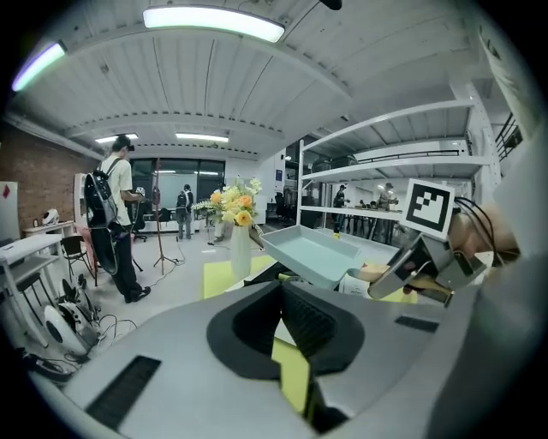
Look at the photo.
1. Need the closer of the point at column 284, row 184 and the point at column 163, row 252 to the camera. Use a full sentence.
Of the point at column 284, row 184 and the point at column 163, row 252, the camera is closer to the point at column 163, row 252.
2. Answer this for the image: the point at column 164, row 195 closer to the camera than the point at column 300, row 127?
no
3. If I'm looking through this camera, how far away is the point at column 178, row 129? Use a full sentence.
The point at column 178, row 129 lies at roughly 2.37 meters from the camera.
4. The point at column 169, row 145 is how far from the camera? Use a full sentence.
From where the picture was taken, the point at column 169, row 145 is about 3.10 meters away.
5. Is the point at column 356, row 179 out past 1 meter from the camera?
yes
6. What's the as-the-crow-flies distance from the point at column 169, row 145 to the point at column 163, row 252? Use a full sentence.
The estimated distance from the point at column 163, row 252 to the point at column 169, row 145 is 3.35 meters.
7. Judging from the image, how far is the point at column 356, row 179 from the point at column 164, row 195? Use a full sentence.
From the point at column 356, row 179 to the point at column 164, row 195 it is 5.18 meters.
